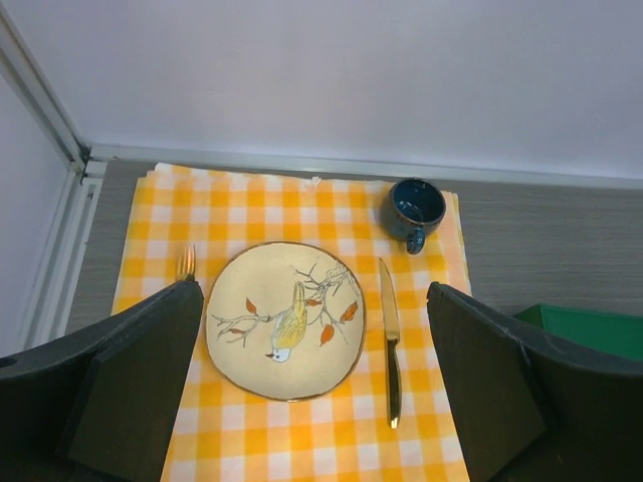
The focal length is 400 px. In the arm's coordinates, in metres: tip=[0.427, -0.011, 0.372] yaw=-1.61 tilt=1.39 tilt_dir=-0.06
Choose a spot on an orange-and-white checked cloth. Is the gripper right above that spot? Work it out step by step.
Orange-and-white checked cloth: at (235, 436)
Spot straight below the gripper: (275, 405)
Error right in the picture ≈ -0.043 m
Error up in the picture ≈ -0.032 m
Picture right, in the arm's axes = (cos(yaw), sin(yaw)) = (cos(-1.61), sin(-1.61)) = (-0.039, -0.999)
Picture up, in the arm's axes = (-sin(yaw), cos(yaw)) = (0.999, -0.039)
Move = error right × picture right + error up × picture up = -0.043 × (-0.039, -0.999) + (-0.032) × (0.999, -0.039) = (-0.030, 0.044) m
New position = tip + move = (0.427, -0.011) + (-0.030, 0.044) = (0.397, 0.033) m
Distance to move = √((-0.030)² + 0.044²) = 0.053 m
Lined up (within 0.02 m)? 0.053 ≥ 0.02, so no
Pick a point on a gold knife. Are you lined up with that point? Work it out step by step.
Gold knife: at (389, 310)
Spot straight below the gripper: (275, 405)
Error right in the picture ≈ 0.142 m
Error up in the picture ≈ 0.119 m
Picture right, in the arm's axes = (cos(yaw), sin(yaw)) = (cos(-1.61), sin(-1.61)) = (-0.039, -0.999)
Picture up, in the arm's axes = (-sin(yaw), cos(yaw)) = (0.999, -0.039)
Move = error right × picture right + error up × picture up = 0.142 × (-0.039, -0.999) + 0.119 × (0.999, -0.039) = (0.113, -0.146) m
New position = tip + move = (0.427, -0.011) + (0.113, -0.146) = (0.540, -0.157) m
Distance to move = √(0.113² + (-0.146)²) = 0.185 m
Lined up (within 0.02 m)? 0.185 ≥ 0.02, so no
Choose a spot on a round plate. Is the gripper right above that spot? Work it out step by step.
Round plate: at (284, 325)
Spot straight below the gripper: (275, 405)
Error right in the picture ≈ 0.005 m
Error up in the picture ≈ 0.091 m
Picture right, in the arm's axes = (cos(yaw), sin(yaw)) = (cos(-1.61), sin(-1.61)) = (-0.039, -0.999)
Picture up, in the arm's axes = (-sin(yaw), cos(yaw)) = (0.999, -0.039)
Move = error right × picture right + error up × picture up = 0.005 × (-0.039, -0.999) + 0.091 × (0.999, -0.039) = (0.091, -0.009) m
New position = tip + move = (0.427, -0.011) + (0.091, -0.009) = (0.518, -0.020) m
Distance to move = √(0.091² + (-0.009)²) = 0.091 m
Lined up (within 0.02 m)? 0.091 ≥ 0.02, so no
